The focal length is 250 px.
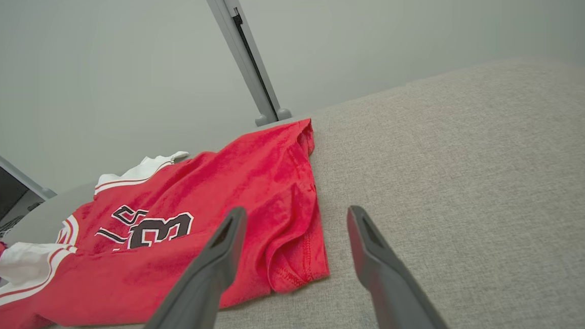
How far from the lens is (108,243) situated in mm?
277

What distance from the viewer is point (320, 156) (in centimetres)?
29.0

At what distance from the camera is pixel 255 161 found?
0.29m

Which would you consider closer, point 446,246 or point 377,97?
point 446,246

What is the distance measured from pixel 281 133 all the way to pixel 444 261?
0.741 feet

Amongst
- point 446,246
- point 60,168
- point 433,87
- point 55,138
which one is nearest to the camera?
point 446,246

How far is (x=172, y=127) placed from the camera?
800mm

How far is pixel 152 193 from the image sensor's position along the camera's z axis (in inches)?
12.81

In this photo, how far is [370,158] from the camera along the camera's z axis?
0.852 feet

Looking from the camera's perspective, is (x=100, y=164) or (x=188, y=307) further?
(x=100, y=164)

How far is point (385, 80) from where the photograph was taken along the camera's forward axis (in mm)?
696

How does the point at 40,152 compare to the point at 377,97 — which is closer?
the point at 377,97

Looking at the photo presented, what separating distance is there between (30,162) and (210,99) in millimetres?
773

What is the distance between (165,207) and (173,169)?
0.263 feet

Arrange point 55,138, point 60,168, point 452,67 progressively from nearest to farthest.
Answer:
point 452,67 < point 55,138 < point 60,168

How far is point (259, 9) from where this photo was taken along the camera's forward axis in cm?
60.5

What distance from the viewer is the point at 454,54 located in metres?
0.65

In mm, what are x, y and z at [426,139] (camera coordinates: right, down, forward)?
(136, -25, 257)

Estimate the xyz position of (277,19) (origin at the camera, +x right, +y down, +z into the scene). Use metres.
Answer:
(-0.035, -0.337, 0.617)

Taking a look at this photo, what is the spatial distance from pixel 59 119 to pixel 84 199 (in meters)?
0.54

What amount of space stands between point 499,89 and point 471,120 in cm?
7.6

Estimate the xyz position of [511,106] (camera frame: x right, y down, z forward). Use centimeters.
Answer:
(22.7, -6.1, 26.0)

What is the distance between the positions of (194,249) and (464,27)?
0.75 metres
